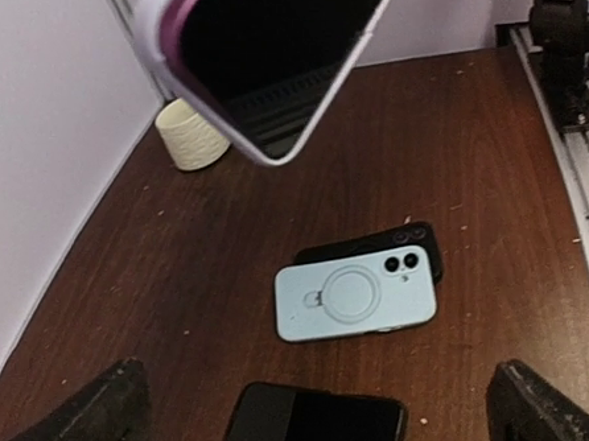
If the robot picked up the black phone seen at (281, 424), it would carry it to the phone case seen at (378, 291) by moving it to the right in the frame.
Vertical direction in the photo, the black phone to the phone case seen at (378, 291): up.
